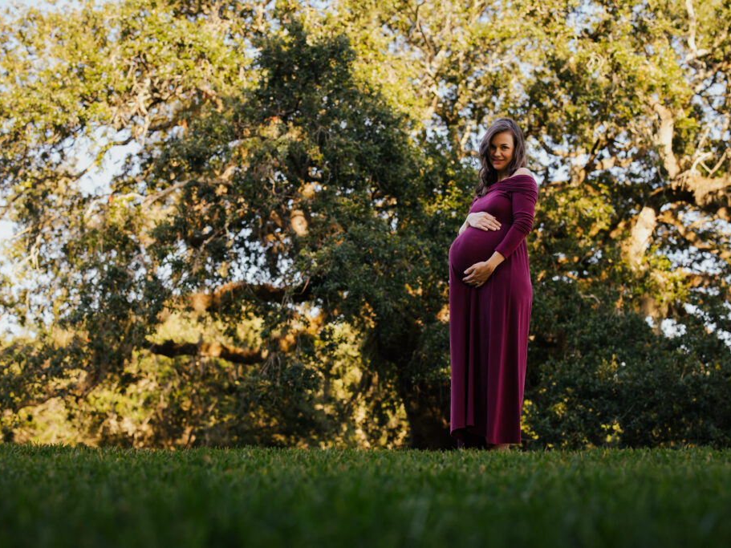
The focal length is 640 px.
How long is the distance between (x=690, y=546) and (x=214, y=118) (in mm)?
9286

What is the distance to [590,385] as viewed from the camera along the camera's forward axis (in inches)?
330

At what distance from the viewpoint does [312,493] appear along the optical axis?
178cm

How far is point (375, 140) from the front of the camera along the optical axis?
29.8 feet

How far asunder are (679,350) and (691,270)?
505 cm

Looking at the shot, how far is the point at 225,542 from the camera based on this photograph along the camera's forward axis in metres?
1.26

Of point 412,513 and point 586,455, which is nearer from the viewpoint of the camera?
point 412,513

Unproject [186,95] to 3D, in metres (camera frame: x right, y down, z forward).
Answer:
(-3.16, -3.17, 11.25)

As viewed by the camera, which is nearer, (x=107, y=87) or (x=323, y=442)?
(x=107, y=87)

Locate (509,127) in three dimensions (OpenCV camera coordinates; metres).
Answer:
(0.94, -0.95, 4.18)

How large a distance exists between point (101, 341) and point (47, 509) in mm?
7963

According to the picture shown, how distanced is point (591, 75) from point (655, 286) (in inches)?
144

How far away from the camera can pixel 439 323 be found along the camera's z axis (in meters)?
9.70

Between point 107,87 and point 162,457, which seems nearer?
point 162,457

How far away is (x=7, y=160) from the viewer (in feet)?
31.9

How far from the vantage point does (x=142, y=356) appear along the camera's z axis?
31.5 ft

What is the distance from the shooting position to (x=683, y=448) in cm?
430

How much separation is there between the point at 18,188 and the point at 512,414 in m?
8.51

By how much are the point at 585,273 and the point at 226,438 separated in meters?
7.57

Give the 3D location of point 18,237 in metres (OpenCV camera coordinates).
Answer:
(-5.18, -0.55, 9.45)

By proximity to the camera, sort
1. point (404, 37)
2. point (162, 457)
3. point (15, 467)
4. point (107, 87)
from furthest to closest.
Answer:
point (404, 37) > point (107, 87) > point (162, 457) > point (15, 467)

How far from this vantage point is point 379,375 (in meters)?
11.4

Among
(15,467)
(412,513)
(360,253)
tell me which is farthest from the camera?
(360,253)
